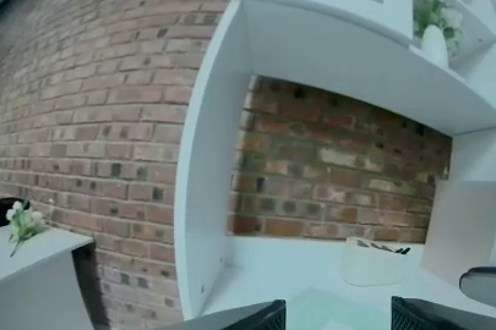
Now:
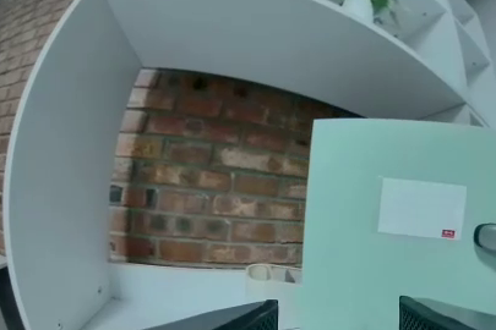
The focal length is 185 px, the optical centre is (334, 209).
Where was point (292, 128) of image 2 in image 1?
[372, 134]
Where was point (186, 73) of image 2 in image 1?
[289, 84]
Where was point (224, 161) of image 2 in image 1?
[322, 158]
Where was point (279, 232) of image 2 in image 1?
[360, 215]
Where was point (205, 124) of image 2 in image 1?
[306, 127]
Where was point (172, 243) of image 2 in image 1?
[276, 221]
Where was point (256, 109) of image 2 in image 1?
[346, 117]
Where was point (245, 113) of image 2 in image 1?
[337, 120]
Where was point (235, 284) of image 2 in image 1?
[335, 253]
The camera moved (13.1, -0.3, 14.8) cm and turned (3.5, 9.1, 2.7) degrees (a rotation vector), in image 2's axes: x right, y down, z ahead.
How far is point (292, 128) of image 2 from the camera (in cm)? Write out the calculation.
Same point in image 1: (372, 134)
Lens distortion: too large to triangulate
Estimated depth ≈ 46.3 cm
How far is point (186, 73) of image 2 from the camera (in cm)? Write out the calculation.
Same point in image 1: (289, 84)
Lens distortion: too large to triangulate
Estimated depth ≈ 32.4 cm
